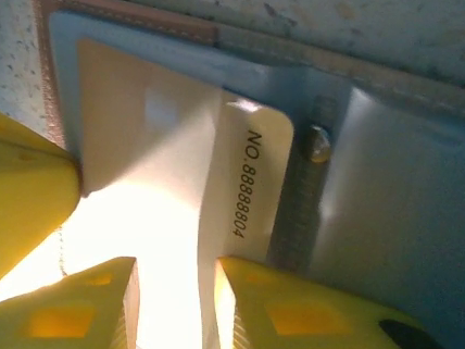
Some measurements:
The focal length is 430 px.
Is the top card at (252, 182) positioned to the left or right of the gripper in this frame? right
What is the vertical displacement of the top card at (252, 182) from the gripper axis in the gripper's own frame, in inches? up by 1.1
depth of the top card at (252, 182)
In inches, please. 3.1
